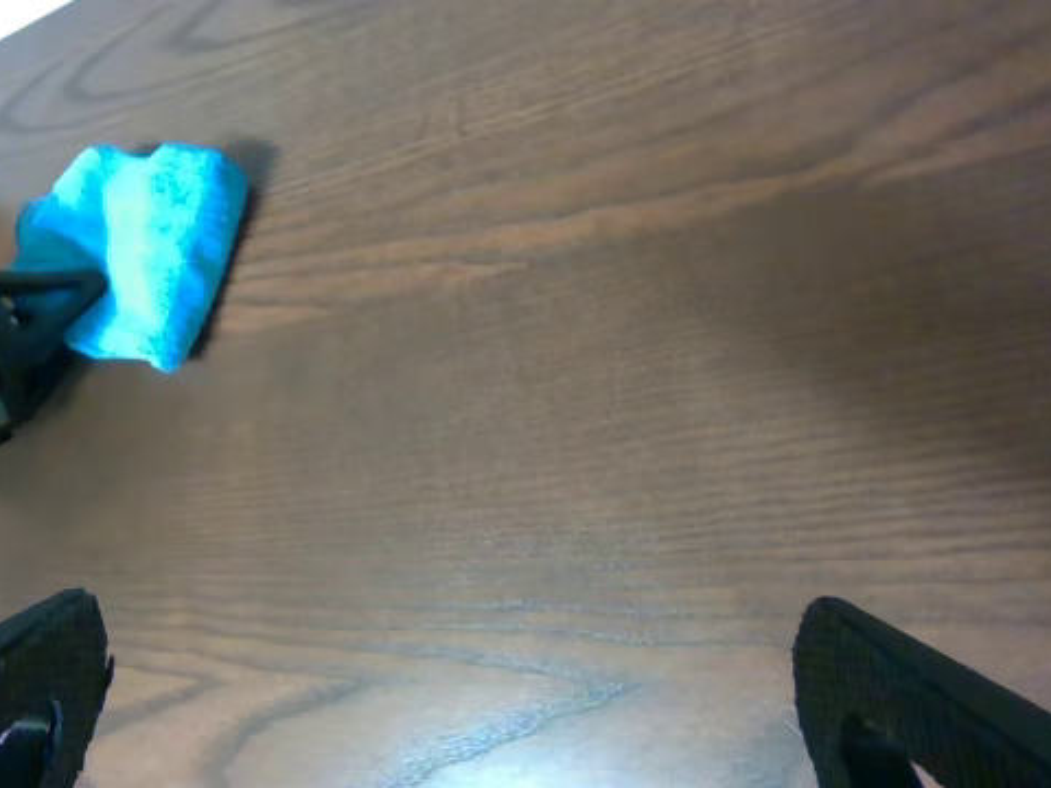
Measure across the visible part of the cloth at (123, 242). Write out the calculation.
True size ≈ 12.1 cm
Edge pixels: (91, 355), (148, 157)
Apparent size = sqrt((148 - 91)^2 + (355 - 157)^2) = 206 px
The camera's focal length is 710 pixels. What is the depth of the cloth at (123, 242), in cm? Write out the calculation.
Distance = focal length * true size / apparent size = 710 * 12.1 / 206 = 41.7 cm
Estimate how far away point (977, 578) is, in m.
0.225
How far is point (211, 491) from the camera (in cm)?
37.1
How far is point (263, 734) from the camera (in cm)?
31.7
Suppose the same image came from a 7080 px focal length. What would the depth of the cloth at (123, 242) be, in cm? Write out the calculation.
Distance = focal length * true size / apparent size = 7080 * 12.1 / 206 = 415.9 cm
